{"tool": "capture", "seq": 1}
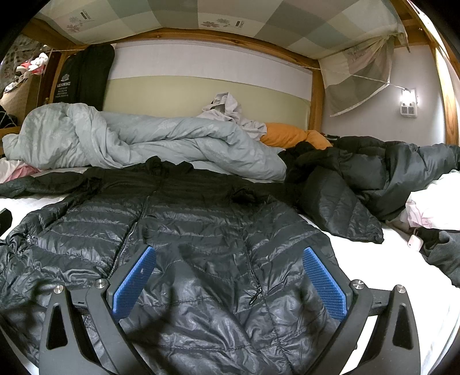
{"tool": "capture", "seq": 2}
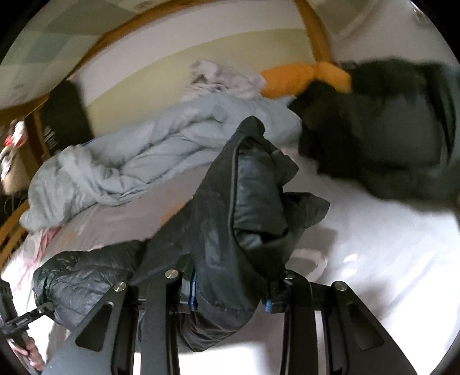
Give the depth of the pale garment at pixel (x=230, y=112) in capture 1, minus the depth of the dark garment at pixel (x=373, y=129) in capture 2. 711 millimetres
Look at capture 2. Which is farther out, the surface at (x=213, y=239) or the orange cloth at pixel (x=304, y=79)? The orange cloth at pixel (x=304, y=79)
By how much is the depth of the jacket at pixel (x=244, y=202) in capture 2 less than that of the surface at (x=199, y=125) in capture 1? 604 millimetres
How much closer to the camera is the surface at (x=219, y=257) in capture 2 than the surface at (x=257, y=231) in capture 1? 201 millimetres
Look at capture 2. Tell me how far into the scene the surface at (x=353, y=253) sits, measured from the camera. 185 millimetres
